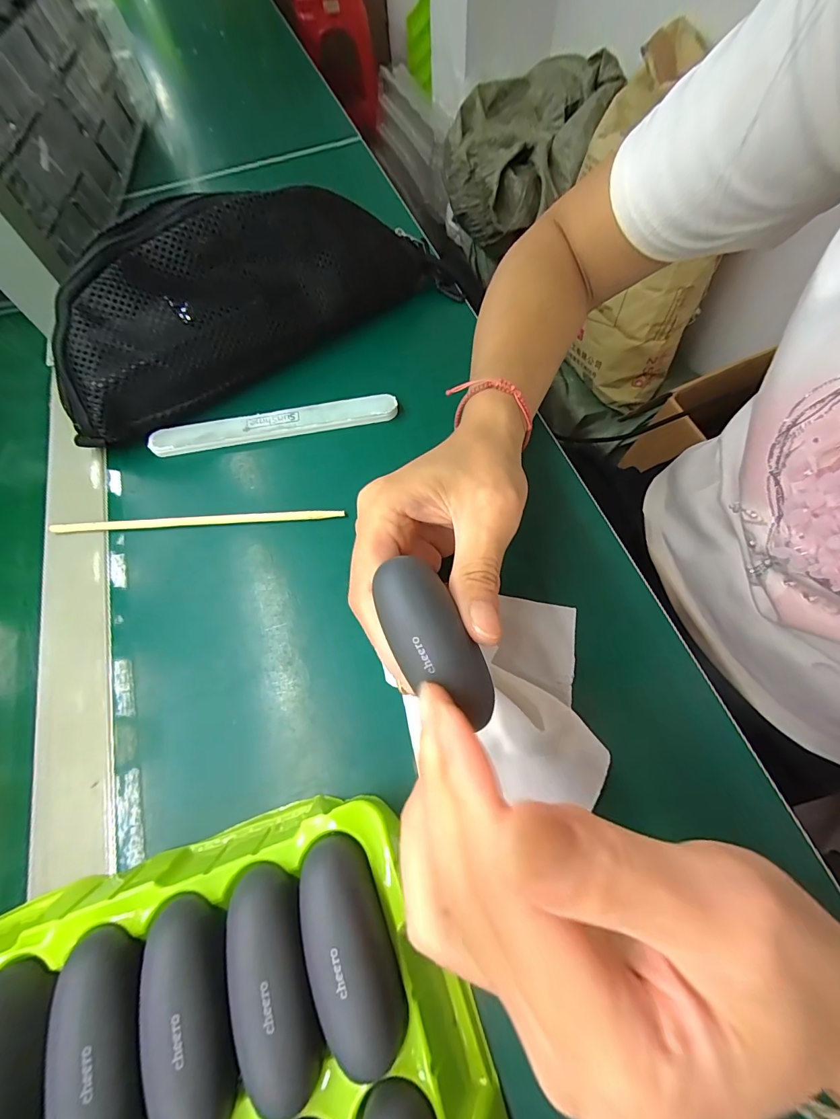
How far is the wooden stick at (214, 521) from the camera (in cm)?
26.5
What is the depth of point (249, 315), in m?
0.25
